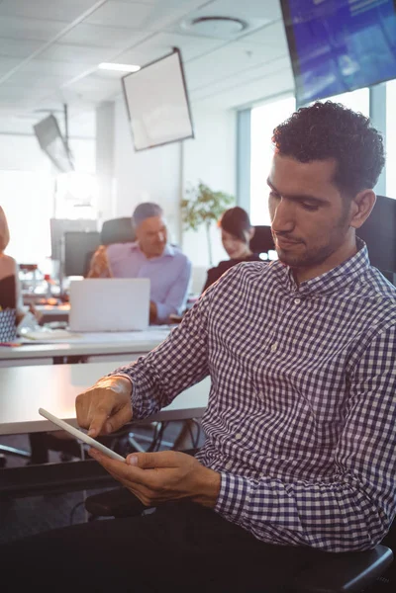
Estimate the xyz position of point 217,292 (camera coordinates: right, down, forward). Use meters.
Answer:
(0.04, -0.01, 1.60)

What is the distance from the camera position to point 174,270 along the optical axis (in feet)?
14.3

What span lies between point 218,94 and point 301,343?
830 cm

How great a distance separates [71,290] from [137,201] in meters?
6.98

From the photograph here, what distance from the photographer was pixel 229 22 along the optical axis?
626 cm

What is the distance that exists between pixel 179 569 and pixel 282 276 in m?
0.61

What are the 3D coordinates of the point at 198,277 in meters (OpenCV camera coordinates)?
(0.01, -0.26, 9.62)

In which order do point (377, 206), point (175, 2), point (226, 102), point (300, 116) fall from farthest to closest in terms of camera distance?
1. point (226, 102)
2. point (175, 2)
3. point (377, 206)
4. point (300, 116)

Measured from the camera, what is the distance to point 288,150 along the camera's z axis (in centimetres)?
133

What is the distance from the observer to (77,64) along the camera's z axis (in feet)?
26.3

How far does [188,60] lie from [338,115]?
21.9ft

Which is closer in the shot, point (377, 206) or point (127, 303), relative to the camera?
point (377, 206)

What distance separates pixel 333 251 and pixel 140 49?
21.3 feet

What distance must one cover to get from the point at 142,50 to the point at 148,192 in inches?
111

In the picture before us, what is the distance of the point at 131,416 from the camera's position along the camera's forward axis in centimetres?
147

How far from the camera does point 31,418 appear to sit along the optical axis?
1572 millimetres

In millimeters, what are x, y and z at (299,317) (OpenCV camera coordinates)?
(197, 41, 1403)

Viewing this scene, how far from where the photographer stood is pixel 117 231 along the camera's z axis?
5.54 m

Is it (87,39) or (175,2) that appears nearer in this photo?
(175,2)

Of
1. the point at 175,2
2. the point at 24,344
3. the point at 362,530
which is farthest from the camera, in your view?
the point at 175,2

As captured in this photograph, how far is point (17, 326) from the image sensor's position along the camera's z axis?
9.67 feet

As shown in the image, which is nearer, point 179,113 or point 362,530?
point 362,530

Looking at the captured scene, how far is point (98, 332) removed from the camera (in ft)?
10.5
